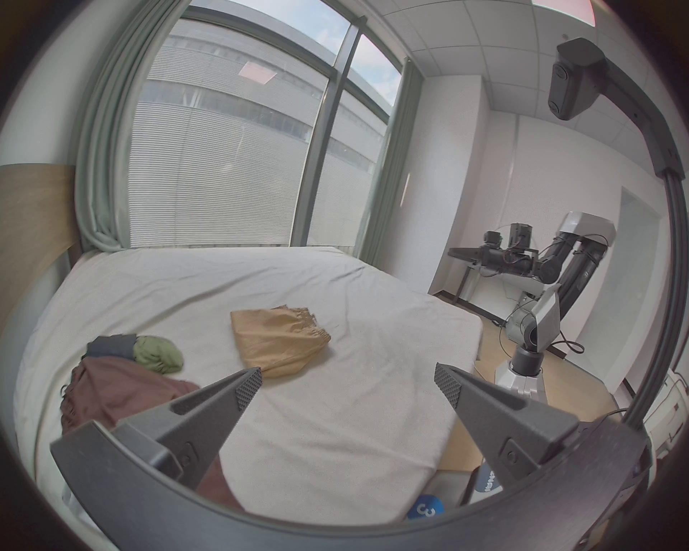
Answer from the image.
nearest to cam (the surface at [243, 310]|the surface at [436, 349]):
The surface at [243, 310]
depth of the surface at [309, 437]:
0.9 feet
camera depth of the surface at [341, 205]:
5.9 feet
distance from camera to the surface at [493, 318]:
7.0 feet
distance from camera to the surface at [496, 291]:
6.9 feet
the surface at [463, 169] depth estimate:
5.4 feet
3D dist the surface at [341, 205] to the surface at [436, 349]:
5.2 feet
